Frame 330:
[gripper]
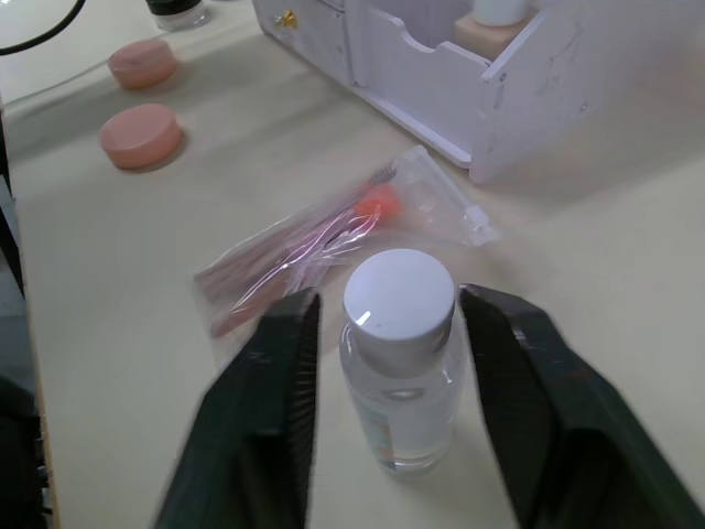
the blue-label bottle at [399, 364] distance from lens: 95 millimetres
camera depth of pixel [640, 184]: 249 millimetres
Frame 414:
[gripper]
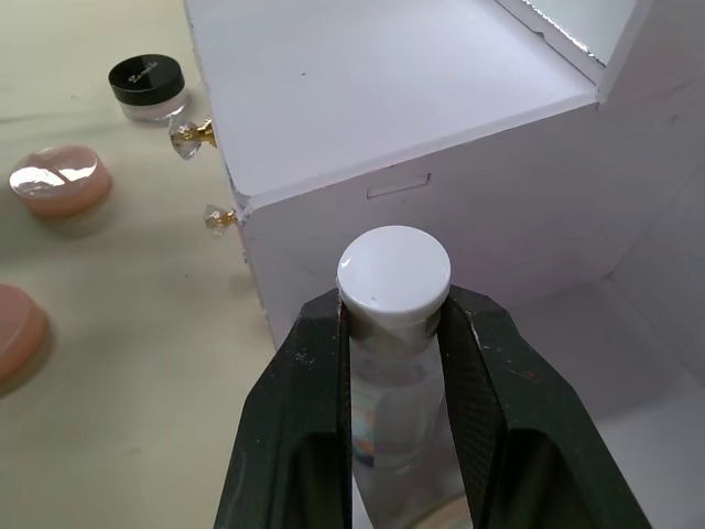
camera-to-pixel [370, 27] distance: 187 millimetres
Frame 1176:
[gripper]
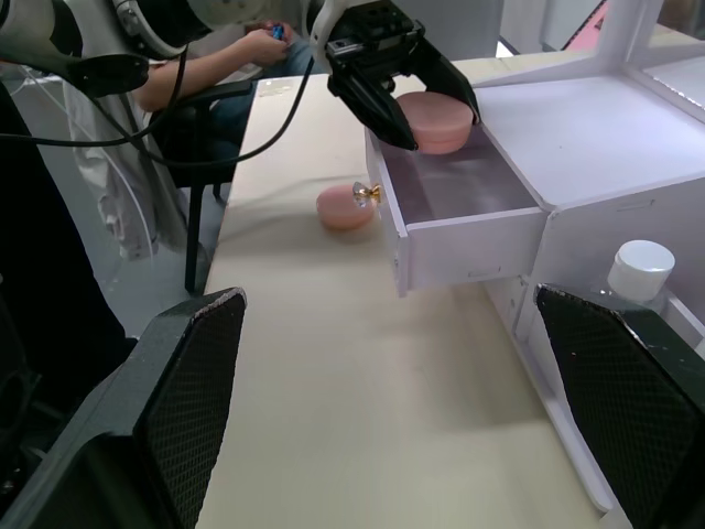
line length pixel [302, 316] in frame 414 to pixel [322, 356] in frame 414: 14 millimetres
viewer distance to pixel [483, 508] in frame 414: 68 millimetres
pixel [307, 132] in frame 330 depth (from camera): 314 millimetres
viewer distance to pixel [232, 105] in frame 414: 152 millimetres
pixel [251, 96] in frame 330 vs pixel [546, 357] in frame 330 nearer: pixel [546, 357] in frame 330
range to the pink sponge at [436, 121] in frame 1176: 290 millimetres
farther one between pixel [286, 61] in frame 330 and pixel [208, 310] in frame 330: pixel [286, 61] in frame 330
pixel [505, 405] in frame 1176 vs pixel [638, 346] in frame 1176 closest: pixel [638, 346] in frame 1176
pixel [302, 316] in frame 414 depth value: 82 millimetres
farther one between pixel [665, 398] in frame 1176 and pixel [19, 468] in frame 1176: pixel [19, 468] in frame 1176
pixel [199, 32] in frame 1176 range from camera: 350 millimetres
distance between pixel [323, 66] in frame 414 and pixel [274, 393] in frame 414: 141 millimetres
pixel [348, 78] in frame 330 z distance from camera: 312 millimetres
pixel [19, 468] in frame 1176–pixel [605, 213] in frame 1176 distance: 396 millimetres
